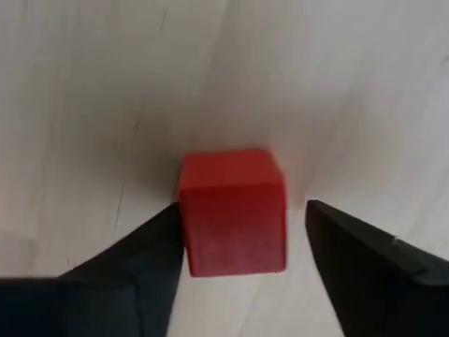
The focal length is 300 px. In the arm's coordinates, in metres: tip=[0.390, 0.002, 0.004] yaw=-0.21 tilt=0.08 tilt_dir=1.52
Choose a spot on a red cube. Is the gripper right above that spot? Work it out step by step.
Red cube: at (230, 225)
Spot straight below the gripper: (244, 220)
Error right in the image: about -0.006 m
Error up in the image: about 0.009 m
Image right, in the arm's axes = (cos(yaw), sin(yaw)) = (cos(-0.21), sin(-0.21)) = (0.978, -0.208)
Image up, in the arm's axes = (-sin(yaw), cos(yaw)) = (0.208, 0.978)
Move = error right * image right + error up * image up = -0.006 * (0.978, -0.208) + 0.009 * (0.208, 0.978) = (-0.004, 0.010) m
Target = tip + move = (0.390, 0.002) + (-0.004, 0.010) = (0.386, 0.012) m
Length of the move = sqrt((-0.004)^2 + 0.010^2) = 0.011 m
Lined up (within 0.02 m)? 0.011 < 0.02, so yes
